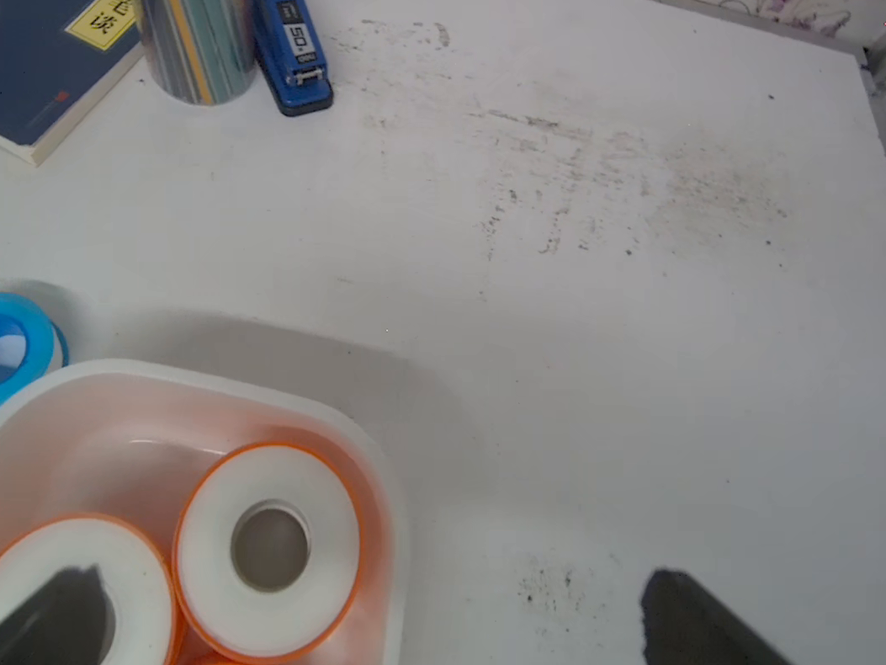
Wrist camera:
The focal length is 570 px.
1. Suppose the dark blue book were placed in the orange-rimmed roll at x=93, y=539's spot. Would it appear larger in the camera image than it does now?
yes
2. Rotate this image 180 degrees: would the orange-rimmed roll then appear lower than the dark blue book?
no
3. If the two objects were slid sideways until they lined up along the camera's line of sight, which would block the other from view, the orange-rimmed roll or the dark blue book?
the orange-rimmed roll
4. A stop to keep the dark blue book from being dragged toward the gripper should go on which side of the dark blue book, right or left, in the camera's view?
right
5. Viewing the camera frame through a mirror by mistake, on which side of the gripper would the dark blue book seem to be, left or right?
right
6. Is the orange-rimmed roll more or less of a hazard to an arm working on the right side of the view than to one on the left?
less
